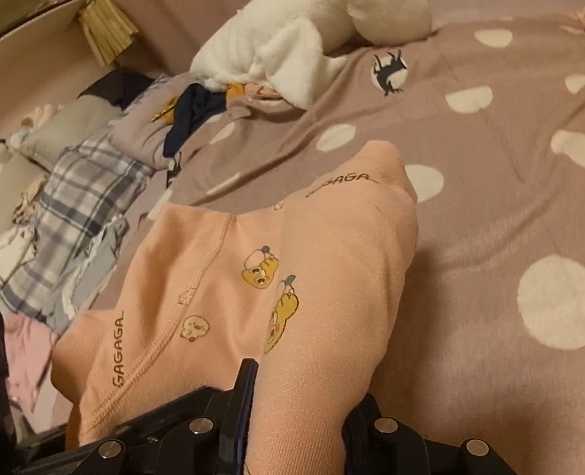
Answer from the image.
Say the depth of the bed at 542,186.
About 0.197 metres

Is distance camera to the point at 489,299 smaller than 0.4 metres?
Yep

Give me the direct distance from the point at 134,234 to the point at 179,61.
About 1.204 metres

